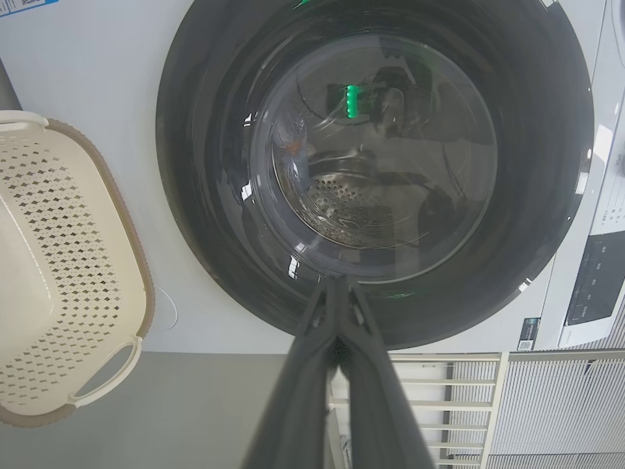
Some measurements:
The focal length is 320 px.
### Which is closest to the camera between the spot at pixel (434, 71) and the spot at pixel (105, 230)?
The spot at pixel (434, 71).

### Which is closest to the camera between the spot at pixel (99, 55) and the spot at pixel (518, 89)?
The spot at pixel (518, 89).

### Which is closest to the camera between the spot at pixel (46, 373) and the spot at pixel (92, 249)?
The spot at pixel (46, 373).

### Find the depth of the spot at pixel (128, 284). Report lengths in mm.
463 millimetres.

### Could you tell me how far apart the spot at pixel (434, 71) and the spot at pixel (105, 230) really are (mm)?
457 millimetres.

